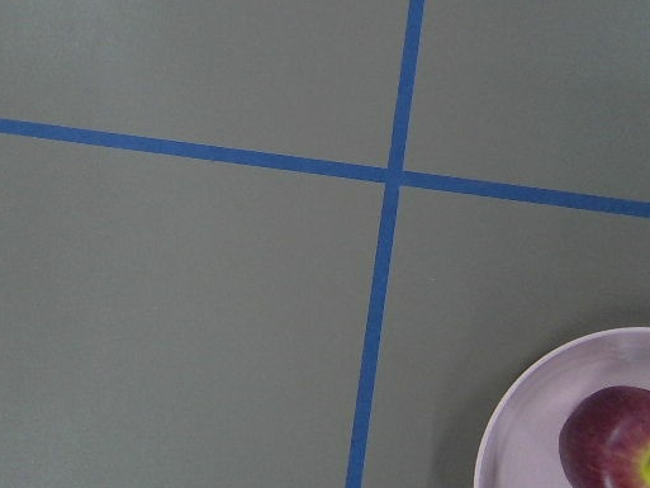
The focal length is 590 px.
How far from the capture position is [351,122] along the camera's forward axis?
1.300 ft

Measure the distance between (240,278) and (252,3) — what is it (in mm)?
190

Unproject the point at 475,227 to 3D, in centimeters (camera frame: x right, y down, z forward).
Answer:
(9.9, -1.1, 39.2)

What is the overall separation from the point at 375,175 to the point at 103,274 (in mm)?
197

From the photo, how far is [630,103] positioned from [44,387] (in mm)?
434

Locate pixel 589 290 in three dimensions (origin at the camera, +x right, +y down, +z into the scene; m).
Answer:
(0.170, 0.030, 0.389)

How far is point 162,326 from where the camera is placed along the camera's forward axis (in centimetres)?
39.3

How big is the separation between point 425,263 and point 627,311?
13.2 centimetres

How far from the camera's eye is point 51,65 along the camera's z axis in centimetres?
40.2

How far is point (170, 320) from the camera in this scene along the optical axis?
1.290 ft

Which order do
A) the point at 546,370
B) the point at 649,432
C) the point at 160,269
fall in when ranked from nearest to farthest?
the point at 649,432, the point at 546,370, the point at 160,269

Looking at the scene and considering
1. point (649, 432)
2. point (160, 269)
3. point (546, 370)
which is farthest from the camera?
point (160, 269)

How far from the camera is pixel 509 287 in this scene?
390mm

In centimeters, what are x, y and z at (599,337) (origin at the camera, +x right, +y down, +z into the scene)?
(16.5, 5.6, 36.3)

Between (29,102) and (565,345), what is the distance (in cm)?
38.8

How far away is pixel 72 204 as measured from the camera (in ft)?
1.304

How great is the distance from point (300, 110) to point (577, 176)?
187 mm

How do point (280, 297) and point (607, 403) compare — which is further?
point (280, 297)

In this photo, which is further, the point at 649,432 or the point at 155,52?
the point at 155,52

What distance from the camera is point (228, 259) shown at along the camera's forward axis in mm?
394

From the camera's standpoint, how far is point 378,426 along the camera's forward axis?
38.8 centimetres

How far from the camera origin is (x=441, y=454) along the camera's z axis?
0.386 meters

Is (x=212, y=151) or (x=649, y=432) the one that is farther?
(x=212, y=151)
